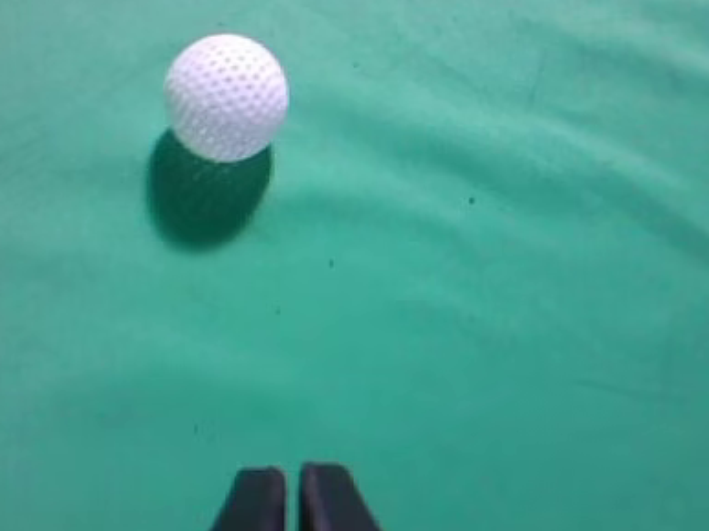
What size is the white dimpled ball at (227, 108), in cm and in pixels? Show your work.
Actual span ≈ 3.8 cm
Endpoints: (227, 35), (227, 162)
Span in pixels = 162 − 35 = 127 px
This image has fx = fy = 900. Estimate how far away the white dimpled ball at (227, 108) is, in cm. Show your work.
Depth = focal length × actual span / span in pixels = 900 × 3.8 / 127 = 26.9 cm
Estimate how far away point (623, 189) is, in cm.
30.9
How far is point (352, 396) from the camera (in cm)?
28.6
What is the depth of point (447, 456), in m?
0.282
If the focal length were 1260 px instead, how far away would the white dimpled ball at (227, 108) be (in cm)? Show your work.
Depth = focal length × actual span / span in pixels = 1260 × 3.8 / 127 = 37.7 cm
